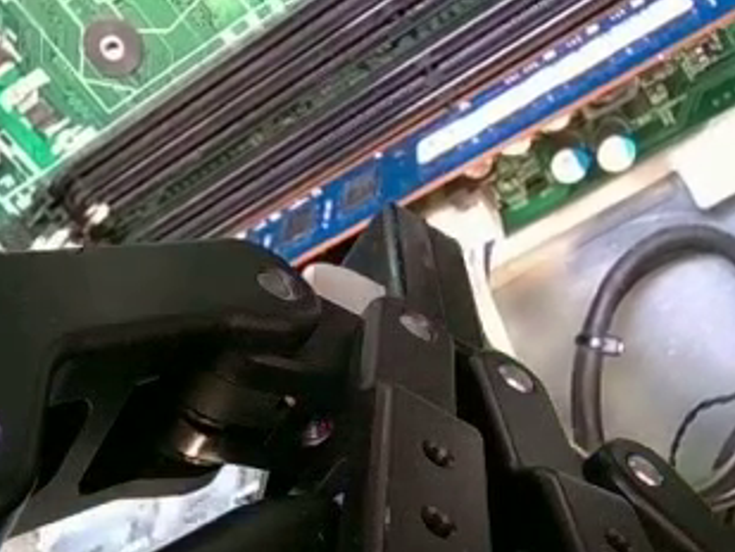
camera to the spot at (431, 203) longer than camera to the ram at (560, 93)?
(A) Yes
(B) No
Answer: A
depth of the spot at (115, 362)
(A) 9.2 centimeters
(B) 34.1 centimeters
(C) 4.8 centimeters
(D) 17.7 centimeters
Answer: A
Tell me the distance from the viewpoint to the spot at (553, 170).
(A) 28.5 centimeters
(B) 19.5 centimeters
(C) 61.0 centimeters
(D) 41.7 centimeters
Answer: B
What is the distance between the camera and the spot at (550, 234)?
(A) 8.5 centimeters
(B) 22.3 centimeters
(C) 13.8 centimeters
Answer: B
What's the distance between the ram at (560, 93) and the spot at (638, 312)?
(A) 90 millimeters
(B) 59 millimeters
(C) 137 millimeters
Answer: A
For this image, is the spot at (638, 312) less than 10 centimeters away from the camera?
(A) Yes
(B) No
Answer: B
